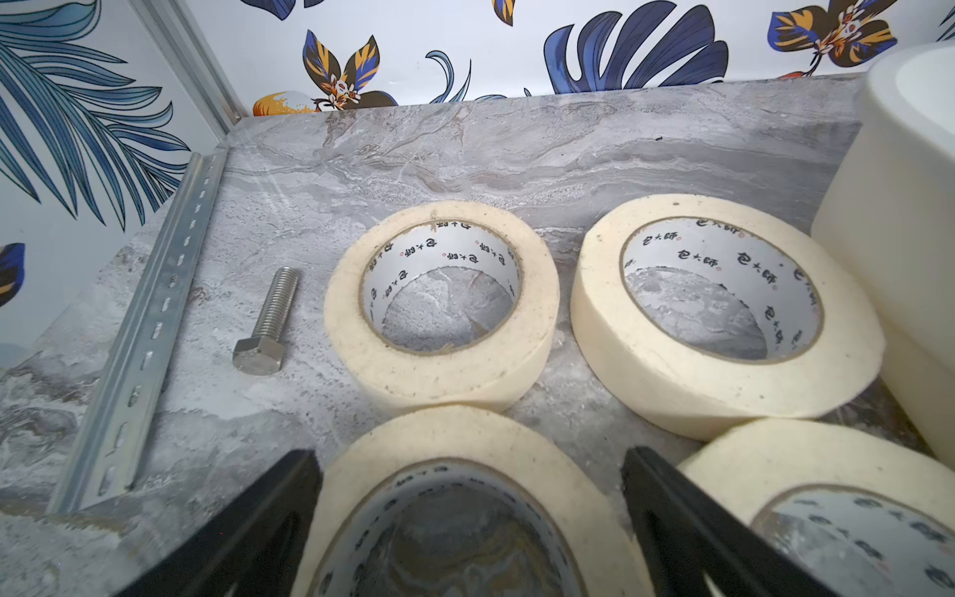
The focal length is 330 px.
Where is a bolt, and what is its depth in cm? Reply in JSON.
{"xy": [256, 355], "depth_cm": 16.8}
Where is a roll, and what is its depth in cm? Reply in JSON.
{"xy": [694, 390], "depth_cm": 12.2}
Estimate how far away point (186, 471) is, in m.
0.15
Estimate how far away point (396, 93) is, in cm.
40.8
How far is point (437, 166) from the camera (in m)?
0.29
